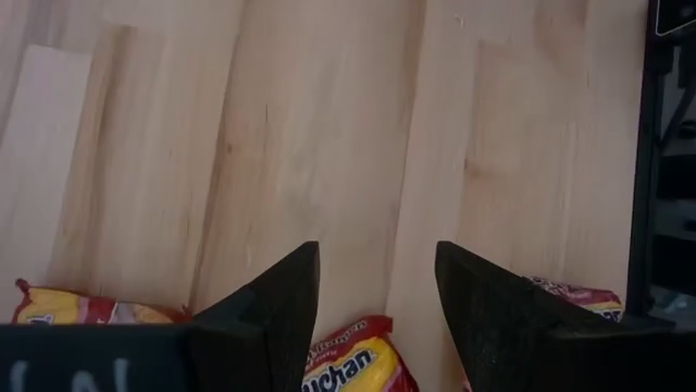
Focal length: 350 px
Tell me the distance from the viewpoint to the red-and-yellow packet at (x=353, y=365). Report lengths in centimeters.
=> 22.2 centimeters.
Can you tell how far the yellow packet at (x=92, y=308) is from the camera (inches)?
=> 8.2 inches.
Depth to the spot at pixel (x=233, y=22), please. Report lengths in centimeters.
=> 25.6 centimeters.
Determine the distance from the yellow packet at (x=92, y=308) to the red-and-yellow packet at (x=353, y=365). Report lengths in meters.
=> 0.162 meters.
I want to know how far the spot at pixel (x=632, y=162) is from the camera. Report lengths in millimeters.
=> 294 millimeters.
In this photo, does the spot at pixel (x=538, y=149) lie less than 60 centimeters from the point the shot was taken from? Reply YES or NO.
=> YES.
